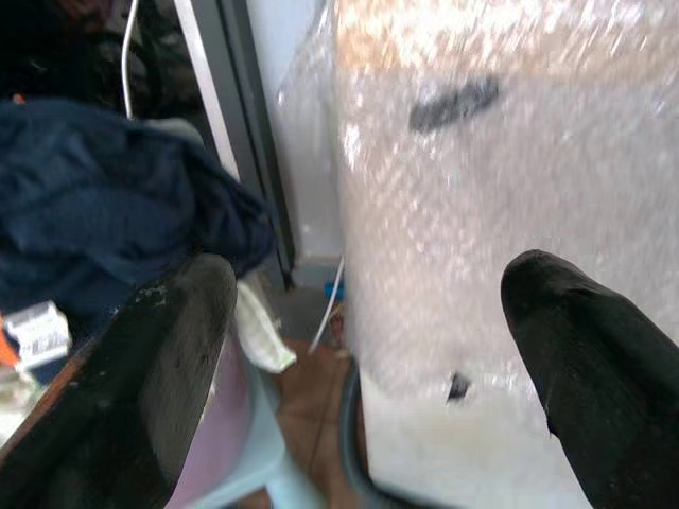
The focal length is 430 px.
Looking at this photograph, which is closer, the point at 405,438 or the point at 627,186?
the point at 627,186

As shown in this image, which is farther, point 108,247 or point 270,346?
point 270,346

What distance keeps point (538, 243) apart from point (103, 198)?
11.64 inches

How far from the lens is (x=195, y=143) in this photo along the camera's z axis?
39.8 cm

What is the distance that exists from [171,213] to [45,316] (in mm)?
107

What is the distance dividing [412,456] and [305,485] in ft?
0.754

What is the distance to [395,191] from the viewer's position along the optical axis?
0.979 ft

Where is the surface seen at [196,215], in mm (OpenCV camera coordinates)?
(-123, -32, 363)

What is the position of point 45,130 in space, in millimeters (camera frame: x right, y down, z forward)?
(-221, -91, 319)

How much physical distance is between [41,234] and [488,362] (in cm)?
33.4

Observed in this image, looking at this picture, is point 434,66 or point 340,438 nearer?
point 434,66

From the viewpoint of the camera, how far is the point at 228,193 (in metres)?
0.413

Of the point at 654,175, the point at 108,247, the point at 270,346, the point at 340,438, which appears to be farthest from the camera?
the point at 340,438

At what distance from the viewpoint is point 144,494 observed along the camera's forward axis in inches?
2.45

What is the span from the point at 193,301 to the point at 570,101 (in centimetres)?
23.9

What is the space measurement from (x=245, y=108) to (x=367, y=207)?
24.82 inches

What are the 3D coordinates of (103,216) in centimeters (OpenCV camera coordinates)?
(-16.6, -2.5, 29.8)

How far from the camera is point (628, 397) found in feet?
0.199

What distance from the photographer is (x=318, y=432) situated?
881mm

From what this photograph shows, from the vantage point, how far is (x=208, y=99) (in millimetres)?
899

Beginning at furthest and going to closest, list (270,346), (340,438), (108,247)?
(340,438) → (270,346) → (108,247)

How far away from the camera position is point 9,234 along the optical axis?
27.4 centimetres

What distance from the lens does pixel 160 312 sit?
6.9 centimetres
